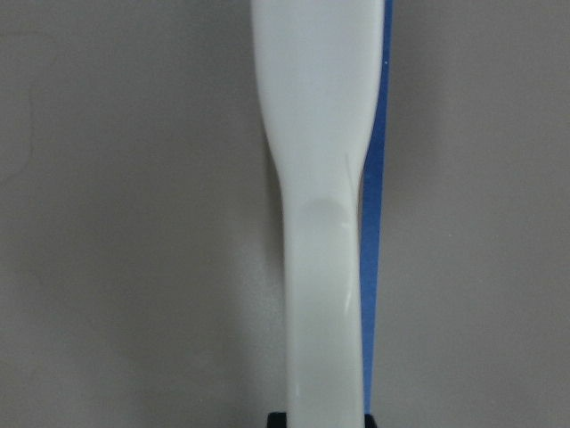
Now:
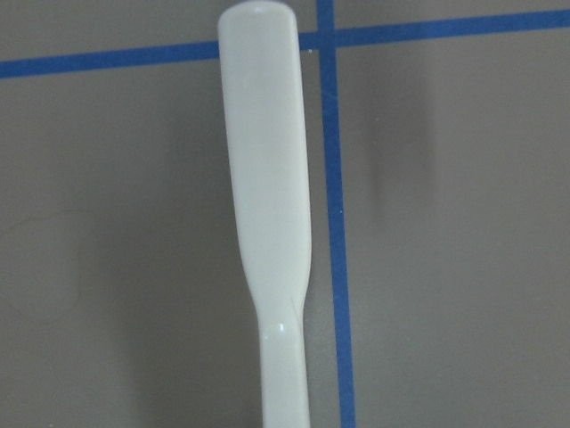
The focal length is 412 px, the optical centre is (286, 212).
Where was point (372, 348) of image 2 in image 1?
[433, 235]
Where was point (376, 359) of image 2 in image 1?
[435, 250]
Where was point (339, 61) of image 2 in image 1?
out of view
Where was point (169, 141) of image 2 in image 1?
out of view
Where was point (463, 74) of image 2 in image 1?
out of view
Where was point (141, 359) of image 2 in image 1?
[123, 226]
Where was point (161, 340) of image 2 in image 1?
[152, 201]
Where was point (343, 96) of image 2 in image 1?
out of view
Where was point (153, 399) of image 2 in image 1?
[137, 279]
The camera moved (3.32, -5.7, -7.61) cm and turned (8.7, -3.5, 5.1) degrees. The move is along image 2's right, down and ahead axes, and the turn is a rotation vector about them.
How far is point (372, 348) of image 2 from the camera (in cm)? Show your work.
Match in image 1: (433, 235)
Lens distortion: small
Corrected for the turn = (433, 235) rotated by (-8.7, 3.5, -5.1) degrees = (469, 285)
Parallax in x = 469 - 372 = 97 px
Pixels from centre = 469 - 286 = 183 px
Depth = (focal length * move right - pixels from centre * move ahead) / parallax = (412 * 3.32 - 183 * (-7.61)) / 97 = (1367.84 - (-1392.63)) / 97 = 2760.47 / 97 = 28.5 cm
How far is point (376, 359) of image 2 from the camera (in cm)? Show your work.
Match in image 1: (435, 250)
Lens distortion: small
Corrected for the turn = (435, 250) rotated by (-8.7, 3.5, -5.1) degrees = (474, 301)
Parallax in x = 474 - 376 = 98 px
Pixels from centre = 474 - 286 = 188 px
Depth = (focal length * move right - pixels from centre * move ahead) / parallax = (412 * 3.32 - 188 * (-7.61)) / 98 = (1367.84 - (-1430.68)) / 98 = 2798.52 / 98 = 28.6 cm
